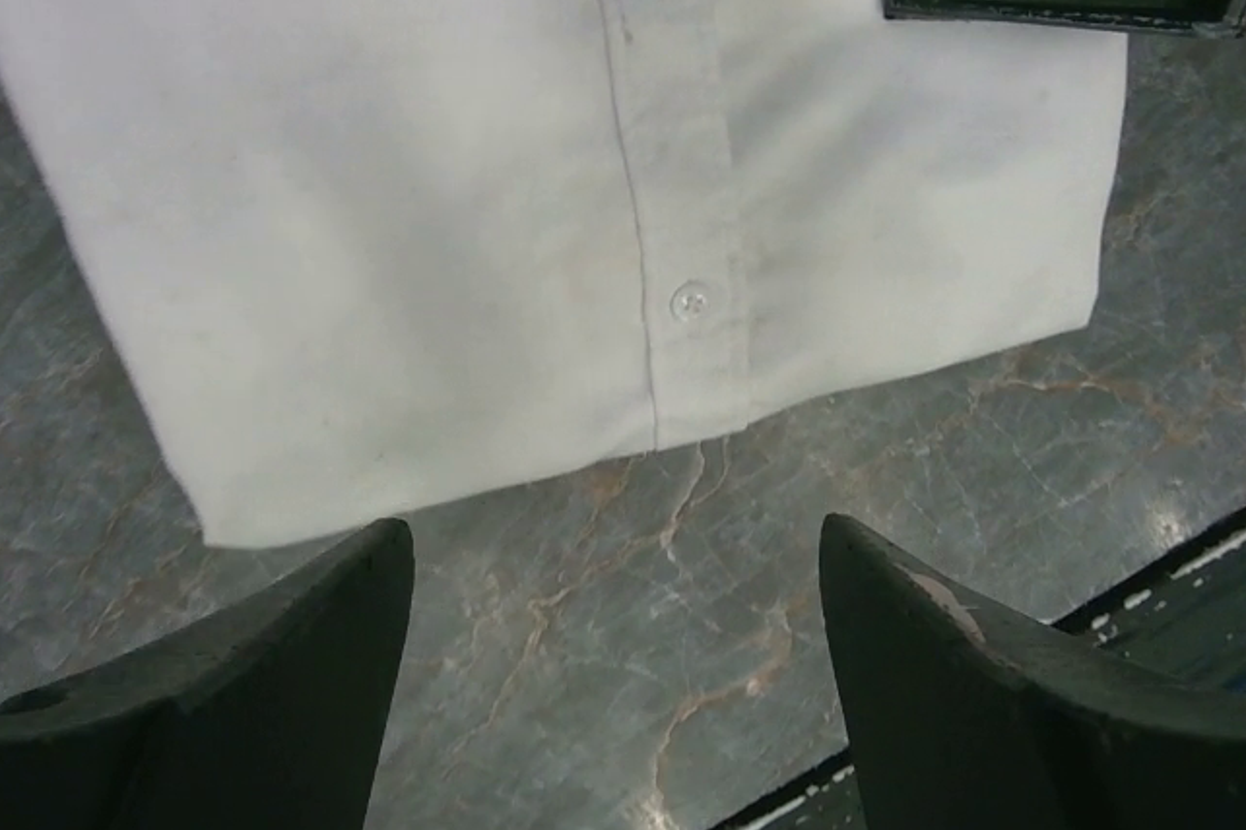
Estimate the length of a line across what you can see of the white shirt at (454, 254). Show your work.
True size ≈ 27.8 cm
Opposite edges: (74, 254), (1097, 254)
Apparent size = 1097 - 74 = 1023 px
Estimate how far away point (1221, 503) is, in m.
0.308
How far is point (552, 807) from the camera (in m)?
0.294
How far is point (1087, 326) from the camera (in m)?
0.282
